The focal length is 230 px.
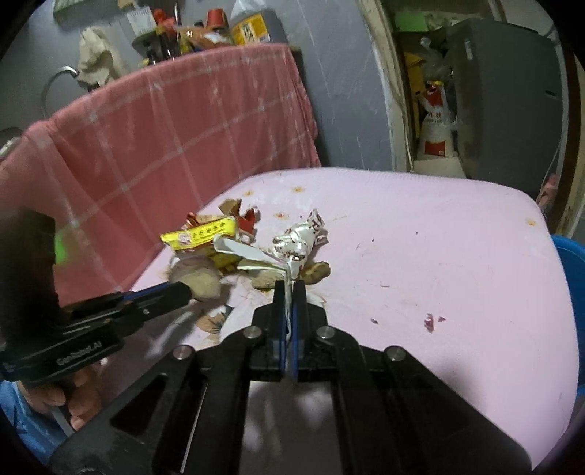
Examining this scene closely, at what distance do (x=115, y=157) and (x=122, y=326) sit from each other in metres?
0.221

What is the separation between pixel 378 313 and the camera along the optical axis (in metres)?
0.126

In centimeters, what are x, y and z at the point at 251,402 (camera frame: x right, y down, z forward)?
(-2.1, 9.5, 9.8)

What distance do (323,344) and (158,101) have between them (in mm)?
335

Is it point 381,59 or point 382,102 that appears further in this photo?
point 382,102

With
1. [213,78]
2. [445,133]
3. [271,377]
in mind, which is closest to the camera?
[271,377]

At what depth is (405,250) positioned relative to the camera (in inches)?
6.30

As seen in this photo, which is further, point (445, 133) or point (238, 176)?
point (445, 133)

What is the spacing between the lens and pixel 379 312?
4.98 inches

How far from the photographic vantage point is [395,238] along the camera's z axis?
17.4 cm

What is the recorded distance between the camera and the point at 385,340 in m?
0.110

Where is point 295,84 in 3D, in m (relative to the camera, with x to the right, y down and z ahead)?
(0.019, -0.370, 0.476)

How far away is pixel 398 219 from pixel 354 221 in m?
0.043

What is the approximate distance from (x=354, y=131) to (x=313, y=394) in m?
0.649

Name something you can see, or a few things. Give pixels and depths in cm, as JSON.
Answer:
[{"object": "pale torn wrapper", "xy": [255, 255], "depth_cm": 14.8}]

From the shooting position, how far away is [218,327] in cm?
15.0

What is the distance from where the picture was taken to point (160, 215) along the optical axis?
28.8 centimetres

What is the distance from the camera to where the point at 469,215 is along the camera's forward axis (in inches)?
6.22
